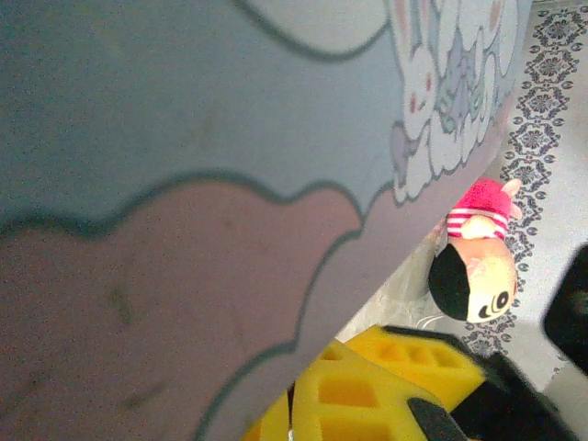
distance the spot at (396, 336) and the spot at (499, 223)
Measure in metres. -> 0.348 m
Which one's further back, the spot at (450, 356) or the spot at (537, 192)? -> The spot at (537, 192)
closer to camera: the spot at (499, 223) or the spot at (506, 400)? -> The spot at (506, 400)
